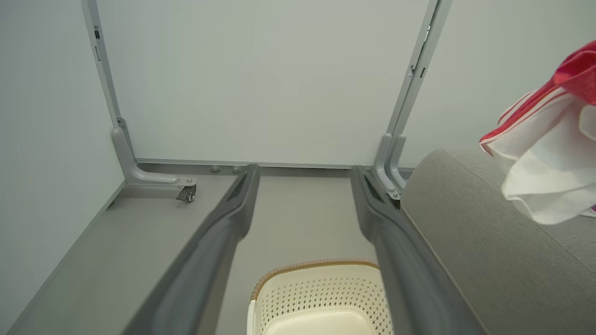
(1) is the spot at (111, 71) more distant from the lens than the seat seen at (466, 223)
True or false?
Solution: true
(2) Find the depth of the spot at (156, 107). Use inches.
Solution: The range from the camera to the spot at (156, 107) is 28.9 in.
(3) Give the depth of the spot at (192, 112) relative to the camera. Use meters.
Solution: The spot at (192, 112) lies at roughly 0.762 m from the camera.
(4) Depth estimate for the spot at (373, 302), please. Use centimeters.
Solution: The spot at (373, 302) appears at a camera distance of 50.4 cm.
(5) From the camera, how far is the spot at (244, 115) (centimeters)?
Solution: In this image, the depth of the spot at (244, 115) is roughly 79.4 cm.
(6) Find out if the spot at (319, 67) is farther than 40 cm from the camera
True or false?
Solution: true
